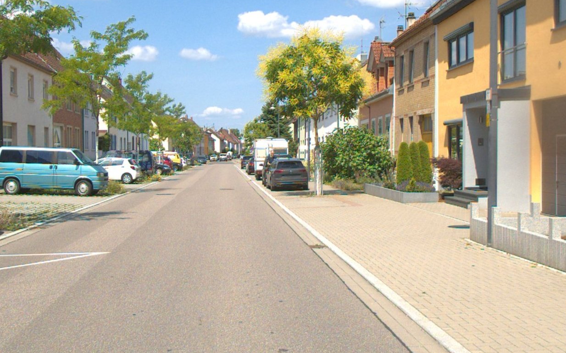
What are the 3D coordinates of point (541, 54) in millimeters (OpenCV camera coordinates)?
(6757, -3068, 19858)

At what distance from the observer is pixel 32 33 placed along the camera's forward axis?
17335mm

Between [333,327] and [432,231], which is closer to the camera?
[333,327]

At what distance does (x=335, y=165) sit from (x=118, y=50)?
13335mm

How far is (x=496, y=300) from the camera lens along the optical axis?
8052 mm

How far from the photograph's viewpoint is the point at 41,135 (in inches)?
1919

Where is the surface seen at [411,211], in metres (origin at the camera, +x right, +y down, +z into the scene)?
(3.39, 0.88, 20.01)

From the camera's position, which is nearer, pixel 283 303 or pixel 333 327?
pixel 333 327

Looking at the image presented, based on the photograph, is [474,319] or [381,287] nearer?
[474,319]

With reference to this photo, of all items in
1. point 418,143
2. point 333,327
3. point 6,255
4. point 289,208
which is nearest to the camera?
point 333,327

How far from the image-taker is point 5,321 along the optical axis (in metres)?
7.10

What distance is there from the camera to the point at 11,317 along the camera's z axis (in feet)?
24.0

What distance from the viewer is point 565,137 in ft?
62.7

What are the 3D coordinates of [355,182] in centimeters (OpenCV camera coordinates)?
(361, 29, 3716)

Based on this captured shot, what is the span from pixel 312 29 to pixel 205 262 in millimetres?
18602

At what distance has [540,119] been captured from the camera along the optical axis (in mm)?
20444

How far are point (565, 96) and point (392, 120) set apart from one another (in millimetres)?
19697

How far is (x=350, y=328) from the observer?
22.4 feet

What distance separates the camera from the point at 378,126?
4298 centimetres

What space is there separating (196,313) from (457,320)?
2.55 metres

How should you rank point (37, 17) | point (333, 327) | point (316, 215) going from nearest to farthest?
point (333, 327) → point (37, 17) → point (316, 215)

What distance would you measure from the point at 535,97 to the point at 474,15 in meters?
5.94

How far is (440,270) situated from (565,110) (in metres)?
10.7
